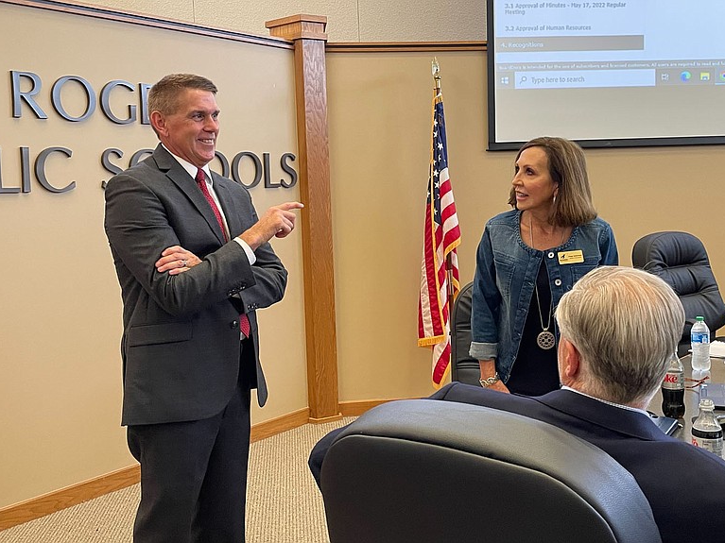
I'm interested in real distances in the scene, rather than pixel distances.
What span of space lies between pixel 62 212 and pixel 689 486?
2942 millimetres

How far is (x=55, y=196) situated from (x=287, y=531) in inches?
65.2

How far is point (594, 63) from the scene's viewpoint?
15.5ft

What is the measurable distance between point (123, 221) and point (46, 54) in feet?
5.00

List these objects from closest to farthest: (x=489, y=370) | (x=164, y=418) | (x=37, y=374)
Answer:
(x=164, y=418) < (x=489, y=370) < (x=37, y=374)

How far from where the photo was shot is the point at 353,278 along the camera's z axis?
474 centimetres

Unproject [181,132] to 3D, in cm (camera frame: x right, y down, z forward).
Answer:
(-51, -39, 235)

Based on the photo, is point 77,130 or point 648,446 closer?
point 648,446

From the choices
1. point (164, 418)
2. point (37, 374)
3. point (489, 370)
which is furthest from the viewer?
point (37, 374)

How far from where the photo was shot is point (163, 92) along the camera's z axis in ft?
7.77

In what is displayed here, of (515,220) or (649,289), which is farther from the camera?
(515,220)

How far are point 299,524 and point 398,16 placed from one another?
353cm

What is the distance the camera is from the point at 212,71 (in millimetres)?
4083

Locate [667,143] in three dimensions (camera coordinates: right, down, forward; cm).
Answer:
(173, -73, 473)

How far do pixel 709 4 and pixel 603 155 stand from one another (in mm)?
1002

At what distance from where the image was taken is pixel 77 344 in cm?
357

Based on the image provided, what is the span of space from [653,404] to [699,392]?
0.18 m

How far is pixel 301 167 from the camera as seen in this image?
14.9 feet

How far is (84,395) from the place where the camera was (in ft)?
11.8

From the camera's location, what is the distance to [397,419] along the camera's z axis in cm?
103

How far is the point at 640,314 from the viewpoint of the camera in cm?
136

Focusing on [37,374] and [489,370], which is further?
[37,374]

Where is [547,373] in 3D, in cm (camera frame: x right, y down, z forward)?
(60, 33, 269)
